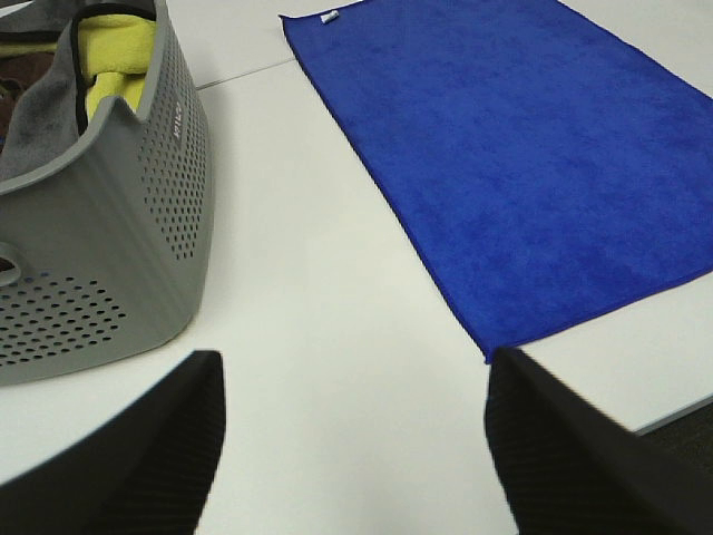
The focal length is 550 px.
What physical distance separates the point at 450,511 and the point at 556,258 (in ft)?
0.707

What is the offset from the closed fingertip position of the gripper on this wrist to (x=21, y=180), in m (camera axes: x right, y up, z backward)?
(-0.177, 0.065, -0.175)

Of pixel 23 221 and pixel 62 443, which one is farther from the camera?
pixel 62 443

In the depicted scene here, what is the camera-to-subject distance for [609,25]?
0.661 m

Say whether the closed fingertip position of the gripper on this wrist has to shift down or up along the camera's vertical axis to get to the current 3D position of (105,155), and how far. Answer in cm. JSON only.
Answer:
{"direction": "up", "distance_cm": 8.4}

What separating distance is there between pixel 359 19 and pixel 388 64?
12.2cm

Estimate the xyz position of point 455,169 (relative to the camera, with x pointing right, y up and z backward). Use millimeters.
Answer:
(98, 71, -533)

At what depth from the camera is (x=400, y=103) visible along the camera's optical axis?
24.25 inches

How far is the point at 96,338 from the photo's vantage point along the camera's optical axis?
41.0 centimetres

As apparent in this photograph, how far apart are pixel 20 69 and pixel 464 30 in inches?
19.66

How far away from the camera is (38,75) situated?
54.3 centimetres

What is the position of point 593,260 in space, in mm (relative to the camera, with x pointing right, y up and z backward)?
(191, -14, -443)

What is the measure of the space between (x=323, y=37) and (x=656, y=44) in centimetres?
39.9

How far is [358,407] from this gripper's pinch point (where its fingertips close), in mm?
283

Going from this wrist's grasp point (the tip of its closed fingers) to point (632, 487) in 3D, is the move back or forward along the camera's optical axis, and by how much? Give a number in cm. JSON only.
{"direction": "back", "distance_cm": 5.2}

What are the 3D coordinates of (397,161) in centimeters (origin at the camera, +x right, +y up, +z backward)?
(4.3, 8.3, -55.5)

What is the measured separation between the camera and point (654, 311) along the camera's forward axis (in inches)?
16.02

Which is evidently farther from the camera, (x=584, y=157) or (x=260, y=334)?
(x=584, y=157)

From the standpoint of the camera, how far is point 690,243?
0.441 m

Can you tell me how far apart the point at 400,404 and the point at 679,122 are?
0.390 metres

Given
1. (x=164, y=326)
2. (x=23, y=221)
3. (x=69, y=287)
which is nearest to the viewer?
(x=23, y=221)

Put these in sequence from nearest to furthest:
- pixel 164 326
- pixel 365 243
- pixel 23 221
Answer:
pixel 23 221 → pixel 164 326 → pixel 365 243

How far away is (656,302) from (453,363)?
6.22 inches

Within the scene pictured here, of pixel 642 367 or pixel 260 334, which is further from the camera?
pixel 260 334

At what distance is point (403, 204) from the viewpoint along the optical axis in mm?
513

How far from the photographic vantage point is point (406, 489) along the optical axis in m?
0.350

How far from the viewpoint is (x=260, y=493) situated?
14.26 inches
